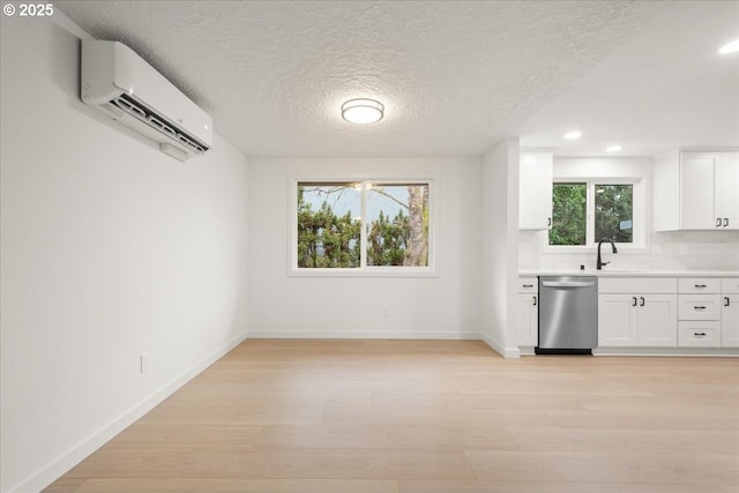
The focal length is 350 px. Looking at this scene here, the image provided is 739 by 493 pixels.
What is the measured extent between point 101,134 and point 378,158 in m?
3.12

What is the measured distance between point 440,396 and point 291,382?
1260 millimetres

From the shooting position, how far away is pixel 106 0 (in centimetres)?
169

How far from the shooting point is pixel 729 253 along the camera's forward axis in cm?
446

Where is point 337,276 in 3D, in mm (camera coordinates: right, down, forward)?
(-416, 394, 4645)

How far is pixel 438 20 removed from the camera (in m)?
1.82

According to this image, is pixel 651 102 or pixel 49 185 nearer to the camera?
pixel 49 185

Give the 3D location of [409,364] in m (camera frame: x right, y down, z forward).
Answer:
(0.40, 1.19, 3.57)

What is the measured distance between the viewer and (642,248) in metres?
4.57

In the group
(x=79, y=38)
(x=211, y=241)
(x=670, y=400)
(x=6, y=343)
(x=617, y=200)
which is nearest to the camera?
(x=6, y=343)

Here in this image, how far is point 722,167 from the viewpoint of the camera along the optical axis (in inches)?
164

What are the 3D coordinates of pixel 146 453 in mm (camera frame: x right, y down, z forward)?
(-1254, 1160, 1987)

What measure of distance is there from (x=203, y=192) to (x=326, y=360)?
2068mm

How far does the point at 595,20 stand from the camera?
1.84 m

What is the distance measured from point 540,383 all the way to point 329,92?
2.98 meters

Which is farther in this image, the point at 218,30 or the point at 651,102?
the point at 651,102

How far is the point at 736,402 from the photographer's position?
8.96ft

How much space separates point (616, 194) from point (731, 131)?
4.16ft

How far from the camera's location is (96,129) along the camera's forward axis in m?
2.03

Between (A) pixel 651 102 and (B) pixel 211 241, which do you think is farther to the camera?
(B) pixel 211 241

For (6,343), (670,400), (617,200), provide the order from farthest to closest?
(617,200)
(670,400)
(6,343)

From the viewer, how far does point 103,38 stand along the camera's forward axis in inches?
78.8

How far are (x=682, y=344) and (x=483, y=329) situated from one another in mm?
2107
